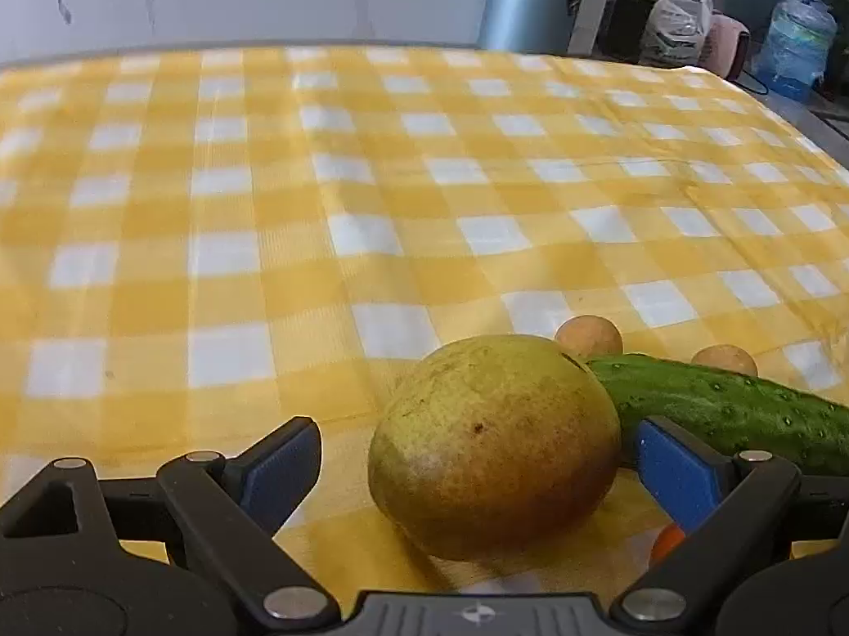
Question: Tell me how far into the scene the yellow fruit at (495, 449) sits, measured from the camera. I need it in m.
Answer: About 0.131 meters

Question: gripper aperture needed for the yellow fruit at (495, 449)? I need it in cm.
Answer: About 6.4 centimeters

